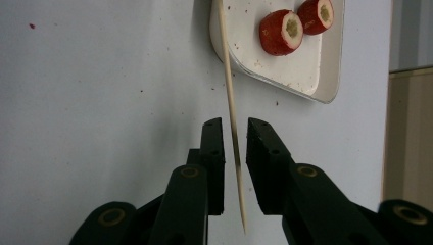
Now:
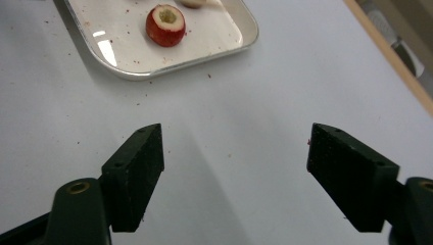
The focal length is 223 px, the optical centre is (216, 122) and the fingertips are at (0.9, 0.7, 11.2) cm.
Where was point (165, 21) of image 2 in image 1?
[287, 30]
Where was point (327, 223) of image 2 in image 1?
out of view
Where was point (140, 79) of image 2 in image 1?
[229, 64]
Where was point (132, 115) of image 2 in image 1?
[202, 96]
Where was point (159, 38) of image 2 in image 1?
[271, 41]
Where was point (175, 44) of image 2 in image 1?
[275, 55]
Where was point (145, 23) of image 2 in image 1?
[267, 16]
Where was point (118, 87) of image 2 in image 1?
[207, 59]
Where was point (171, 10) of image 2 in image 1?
[297, 24]
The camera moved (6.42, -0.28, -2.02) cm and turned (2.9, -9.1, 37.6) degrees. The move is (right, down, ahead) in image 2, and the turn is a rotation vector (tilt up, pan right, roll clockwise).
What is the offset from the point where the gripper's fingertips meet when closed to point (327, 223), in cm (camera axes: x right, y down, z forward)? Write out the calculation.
Same point in image 1: out of view, so can't triangulate
Depth: about 18.2 cm
Right of the camera: about 9.2 cm
Down from the camera: about 8.3 cm
Offset = (right, down, depth) - fingertips = (9.2, 8.3, 18.2) - (0.9, 0.7, 11.2) = (8.3, 7.6, 7.0) cm
Between the fingers? no
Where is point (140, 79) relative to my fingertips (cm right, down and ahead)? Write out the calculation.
Same point in image 1: (229, 64)
Lens distortion: small
Without the rotation = (229, 64) rotated by (-2.9, 9.1, -37.6) degrees = (227, 68)
Parallax in x = 227 - 140 = 87 px
Pixels from centre = 227 - 216 = 11 px
Depth = (focal length * move right - pixels from centre * move ahead) / parallax = (223 * 6.42 - 11 * (-2.02)) / 87 = (1431.66 - (-22.22)) / 87 = 1453.88 / 87 = 16.7 cm
Right of the camera = (x - centre x) * depth / focal length = (140 - 216) * 16.7 / 223 = -5.7 cm
Down from the camera = (y - centre y) * depth / focal length = (79 - 122) * 16.7 / 223 = -3.2 cm
Offset = (right, down, depth) - fingertips = (-5.7, -3.2, 16.7) - (0.9, 0.7, 11.2) = (-6.6, -3.9, 5.5) cm
Between the fingers? no
